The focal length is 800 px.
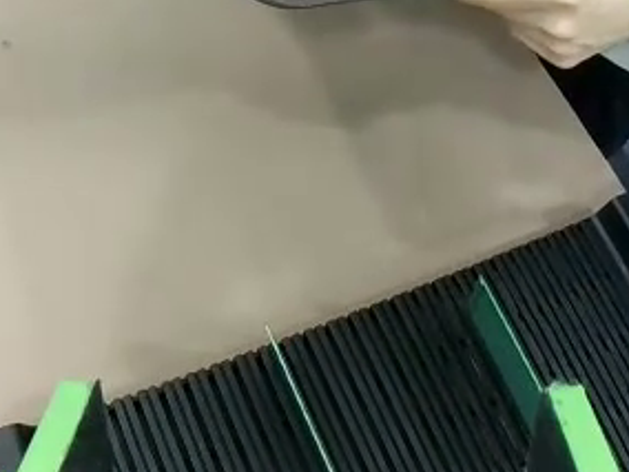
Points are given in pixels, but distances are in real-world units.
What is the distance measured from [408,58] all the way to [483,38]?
7.5 centimetres

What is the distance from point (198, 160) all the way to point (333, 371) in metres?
0.181

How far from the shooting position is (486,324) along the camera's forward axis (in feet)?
1.571

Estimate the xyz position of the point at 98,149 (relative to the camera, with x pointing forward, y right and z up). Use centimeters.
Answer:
(55.1, -15.5, 6.1)

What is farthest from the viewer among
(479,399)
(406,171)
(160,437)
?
(406,171)

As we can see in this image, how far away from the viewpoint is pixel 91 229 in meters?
0.525

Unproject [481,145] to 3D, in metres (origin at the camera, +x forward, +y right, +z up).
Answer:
(0.601, 0.129, 0.069)

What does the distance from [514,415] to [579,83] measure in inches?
14.82

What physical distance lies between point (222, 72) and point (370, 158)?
0.432 feet

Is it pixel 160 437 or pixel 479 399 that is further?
pixel 479 399

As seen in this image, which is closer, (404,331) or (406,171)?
(404,331)

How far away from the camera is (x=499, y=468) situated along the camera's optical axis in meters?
0.480

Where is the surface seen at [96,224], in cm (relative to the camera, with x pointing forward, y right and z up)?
(52.7, -14.9, 0.7)

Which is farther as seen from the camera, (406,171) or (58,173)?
(406,171)

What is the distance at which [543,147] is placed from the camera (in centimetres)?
60.8

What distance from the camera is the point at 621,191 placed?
602 mm

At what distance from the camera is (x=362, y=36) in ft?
2.058

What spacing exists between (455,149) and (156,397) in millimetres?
290

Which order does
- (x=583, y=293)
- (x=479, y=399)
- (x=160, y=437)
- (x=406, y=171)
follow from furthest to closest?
(x=406, y=171)
(x=583, y=293)
(x=479, y=399)
(x=160, y=437)

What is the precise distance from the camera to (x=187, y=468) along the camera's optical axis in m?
0.453

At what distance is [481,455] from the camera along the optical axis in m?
0.482

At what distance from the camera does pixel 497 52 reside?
643 mm

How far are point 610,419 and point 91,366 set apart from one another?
34.1 cm
